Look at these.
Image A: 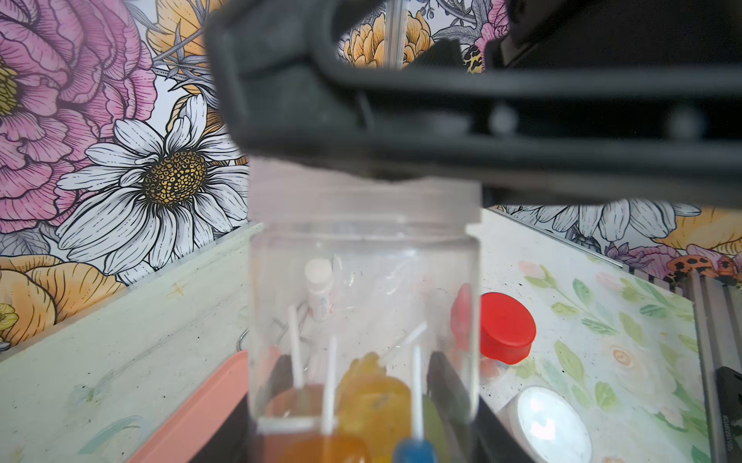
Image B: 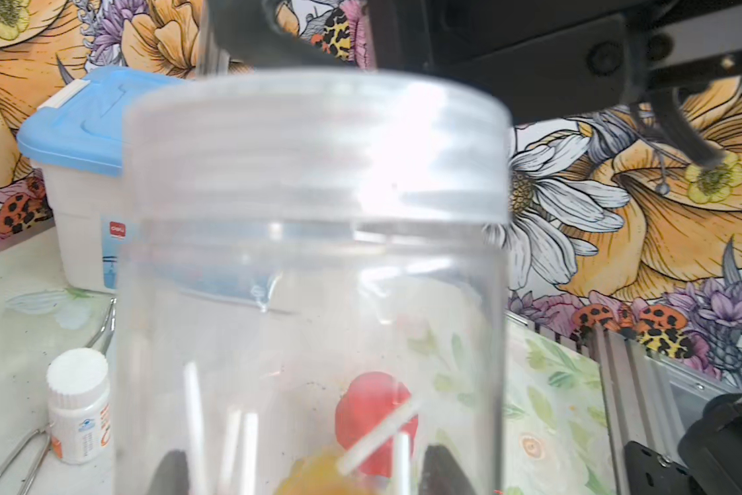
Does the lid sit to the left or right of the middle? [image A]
Right
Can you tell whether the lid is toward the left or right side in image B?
Left
